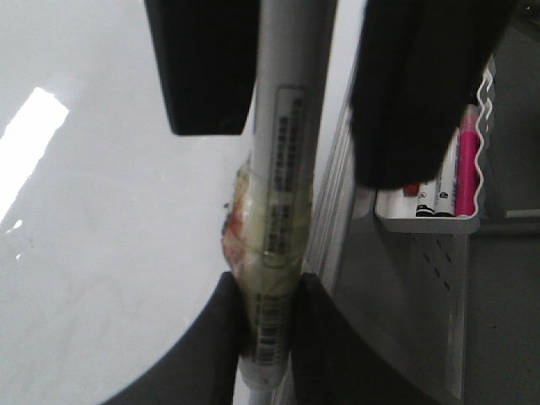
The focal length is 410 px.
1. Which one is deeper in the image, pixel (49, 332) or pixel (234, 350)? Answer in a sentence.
That's pixel (49, 332).
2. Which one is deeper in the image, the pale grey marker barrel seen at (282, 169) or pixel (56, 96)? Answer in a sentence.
That's pixel (56, 96).
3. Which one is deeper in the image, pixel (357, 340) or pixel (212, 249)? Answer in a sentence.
That's pixel (212, 249).
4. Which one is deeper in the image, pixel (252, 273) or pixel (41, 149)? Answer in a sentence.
That's pixel (41, 149).
